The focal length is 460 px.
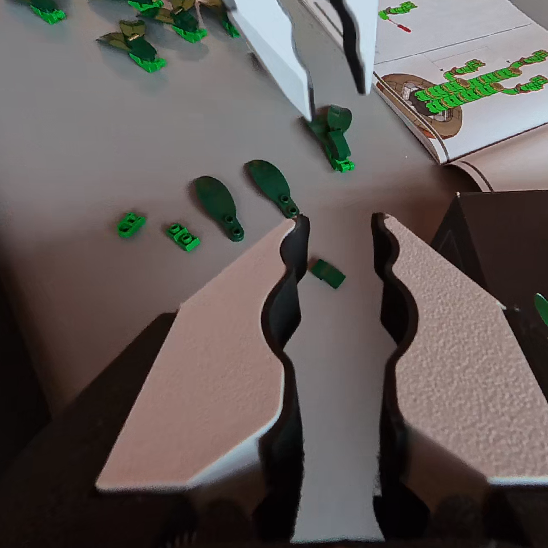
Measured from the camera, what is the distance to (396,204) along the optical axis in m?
0.258

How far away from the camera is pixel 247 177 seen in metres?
0.267

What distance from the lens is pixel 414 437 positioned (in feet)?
0.223

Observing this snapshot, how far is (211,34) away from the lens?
33.1 centimetres

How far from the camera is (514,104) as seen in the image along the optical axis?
0.288 m

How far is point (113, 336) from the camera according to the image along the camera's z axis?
22.1 cm

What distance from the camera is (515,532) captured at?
56 mm

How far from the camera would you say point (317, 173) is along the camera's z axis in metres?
0.268

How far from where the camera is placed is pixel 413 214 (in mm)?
254
